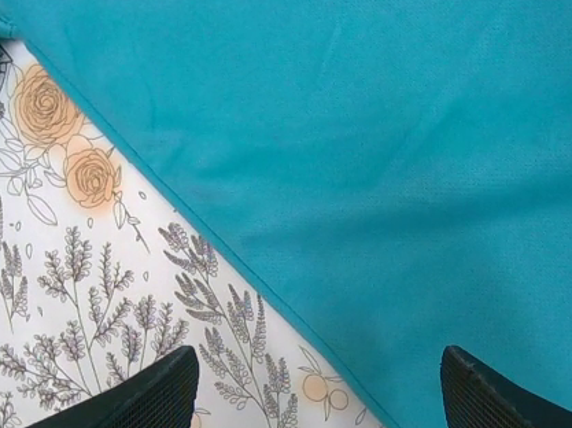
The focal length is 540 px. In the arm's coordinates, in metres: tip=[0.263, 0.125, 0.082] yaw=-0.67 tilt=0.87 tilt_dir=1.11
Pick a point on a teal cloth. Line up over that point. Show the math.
Teal cloth: at (494, 154)
Going straight down, the gripper lands at: (358, 333)
Offset right in the picture: about 0.050 m
Offset up in the picture: about 0.067 m
Picture right, in the arm's axes = (cos(yaw), sin(yaw)) = (cos(-0.67), sin(-0.67)) = (0.784, -0.621)
Picture up, in the arm's axes = (-sin(yaw), cos(yaw)) = (0.621, 0.784)
Move = offset right * picture right + offset up * picture up = 0.050 * (0.784, -0.621) + 0.067 * (0.621, 0.784) = (0.081, 0.021) m
Target = tip + move = (0.263, 0.125) + (0.081, 0.021) = (0.344, 0.146) m
Length of the move = sqrt(0.081^2 + 0.021^2) = 0.084 m
Lined up before moving (within 0.02 m)? 0.084 >= 0.02, so no
